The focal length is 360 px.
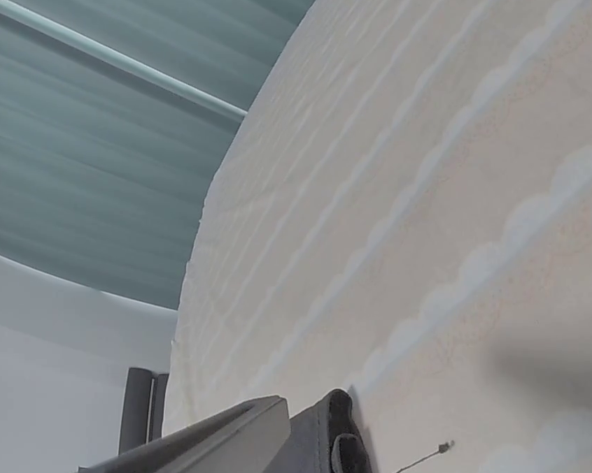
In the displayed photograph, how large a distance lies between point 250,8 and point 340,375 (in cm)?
153.3

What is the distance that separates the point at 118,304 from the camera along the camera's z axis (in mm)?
2450

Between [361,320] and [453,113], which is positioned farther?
[361,320]

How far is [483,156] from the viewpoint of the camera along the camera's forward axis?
0.508 ft

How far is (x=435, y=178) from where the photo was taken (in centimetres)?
18.7

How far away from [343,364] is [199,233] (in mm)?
1163

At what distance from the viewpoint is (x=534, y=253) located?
11.4 centimetres

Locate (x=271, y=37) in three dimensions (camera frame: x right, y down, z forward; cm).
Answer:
(-14.6, -81.3, 144.9)

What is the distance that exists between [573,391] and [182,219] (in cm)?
216.7

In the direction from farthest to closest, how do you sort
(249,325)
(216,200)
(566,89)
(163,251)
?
1. (163,251)
2. (216,200)
3. (249,325)
4. (566,89)

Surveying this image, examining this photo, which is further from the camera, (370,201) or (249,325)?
(249,325)

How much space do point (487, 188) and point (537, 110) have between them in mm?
44

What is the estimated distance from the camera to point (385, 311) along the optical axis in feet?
0.64

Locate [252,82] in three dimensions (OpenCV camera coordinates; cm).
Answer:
(-21.8, -66.5, 158.8)

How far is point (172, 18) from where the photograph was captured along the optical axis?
1.40 m

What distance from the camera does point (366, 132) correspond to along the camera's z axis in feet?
0.96

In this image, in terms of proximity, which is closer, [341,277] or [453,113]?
[453,113]

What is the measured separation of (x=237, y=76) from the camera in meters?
1.57

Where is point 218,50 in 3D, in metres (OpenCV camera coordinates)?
(-0.366, -0.759, 1.492)

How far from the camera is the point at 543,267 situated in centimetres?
10.9

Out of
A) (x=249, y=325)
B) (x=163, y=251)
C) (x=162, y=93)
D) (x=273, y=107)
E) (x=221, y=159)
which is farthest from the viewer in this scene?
(x=163, y=251)

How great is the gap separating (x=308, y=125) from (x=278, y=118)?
0.807ft
